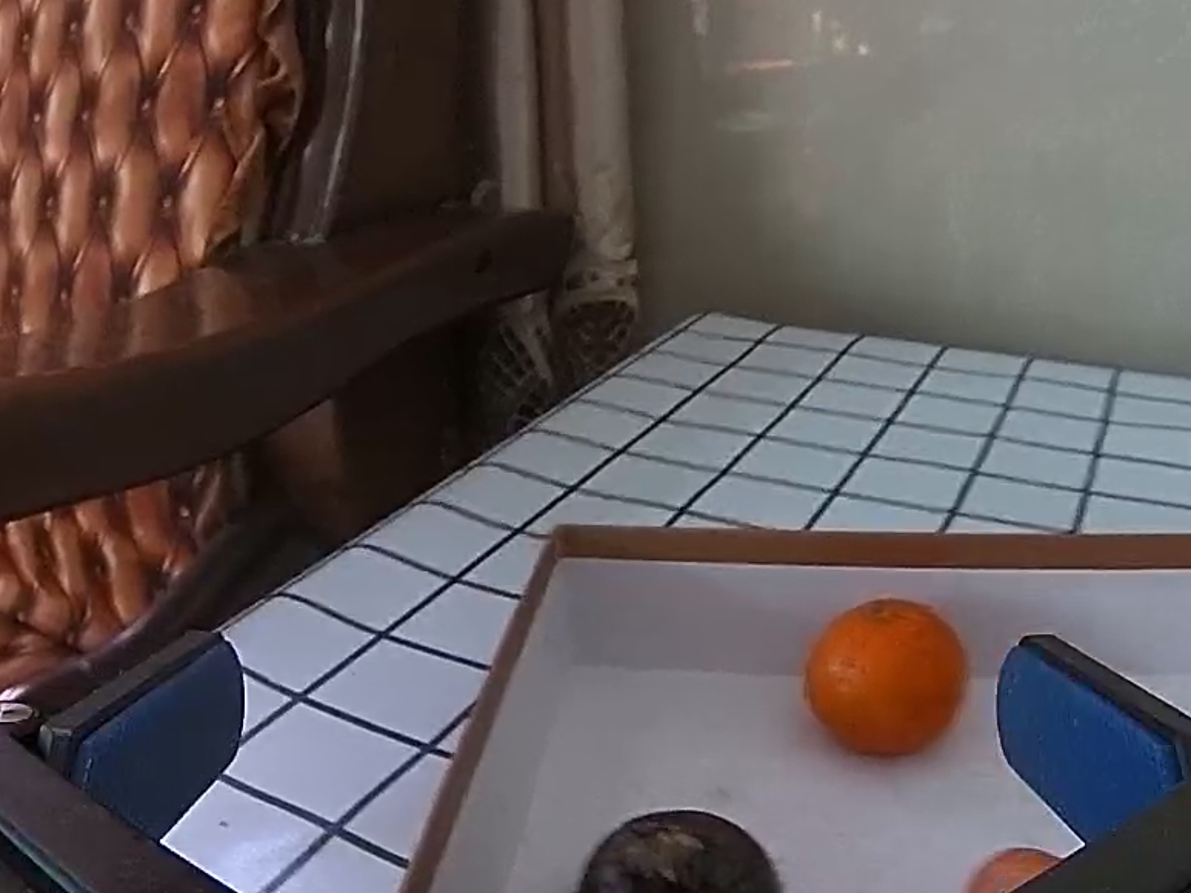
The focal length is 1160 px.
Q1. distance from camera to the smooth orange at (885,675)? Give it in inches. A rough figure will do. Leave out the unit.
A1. 11

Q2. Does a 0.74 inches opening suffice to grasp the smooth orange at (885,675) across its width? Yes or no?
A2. No

